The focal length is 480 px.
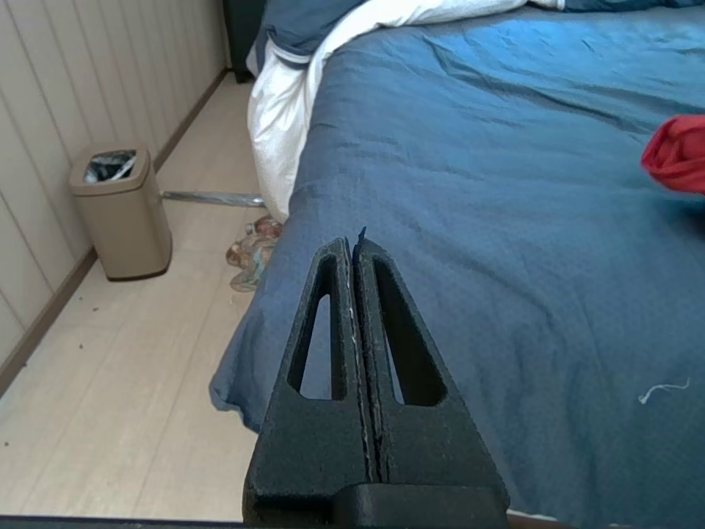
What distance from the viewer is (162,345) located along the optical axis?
903 millimetres

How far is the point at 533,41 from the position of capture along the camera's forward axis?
0.785 m

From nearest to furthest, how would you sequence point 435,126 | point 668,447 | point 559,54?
point 668,447, point 435,126, point 559,54

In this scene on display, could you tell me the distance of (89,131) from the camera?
1.048m

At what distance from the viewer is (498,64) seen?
693 millimetres

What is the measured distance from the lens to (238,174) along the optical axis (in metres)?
1.387

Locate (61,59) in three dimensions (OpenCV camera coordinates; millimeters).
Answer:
(-600, -423, 941)

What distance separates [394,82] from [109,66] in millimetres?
846

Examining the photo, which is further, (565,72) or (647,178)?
(565,72)

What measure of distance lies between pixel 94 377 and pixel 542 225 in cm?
79.3

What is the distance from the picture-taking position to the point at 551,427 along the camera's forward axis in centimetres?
37.0

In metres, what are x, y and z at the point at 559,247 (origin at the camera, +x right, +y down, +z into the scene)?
(0.160, -0.013, 0.391)

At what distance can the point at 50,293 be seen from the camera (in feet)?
3.043

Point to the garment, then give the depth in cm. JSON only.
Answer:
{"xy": [704, 158], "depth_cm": 39.4}

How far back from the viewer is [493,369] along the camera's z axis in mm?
362

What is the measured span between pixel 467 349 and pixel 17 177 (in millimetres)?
878

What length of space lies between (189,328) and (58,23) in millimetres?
679

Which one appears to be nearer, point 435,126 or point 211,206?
point 435,126
